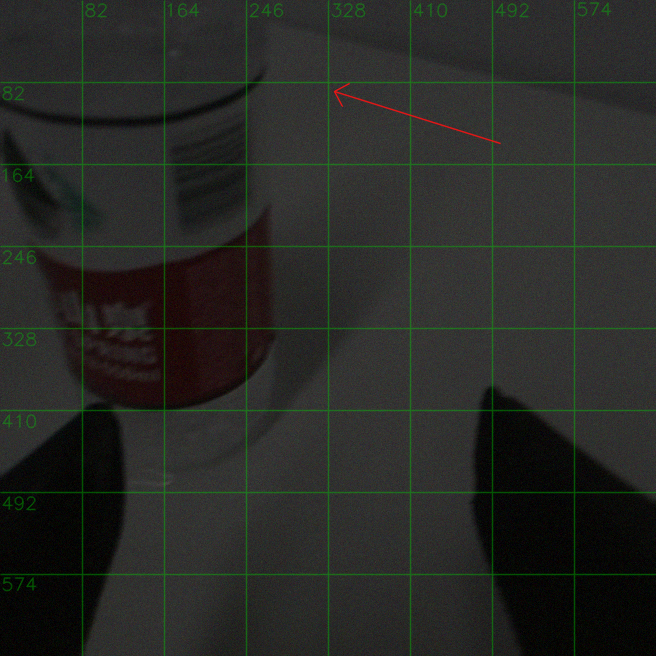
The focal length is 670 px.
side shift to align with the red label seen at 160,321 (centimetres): left: 3.3
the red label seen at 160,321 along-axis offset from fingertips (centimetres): 5.0
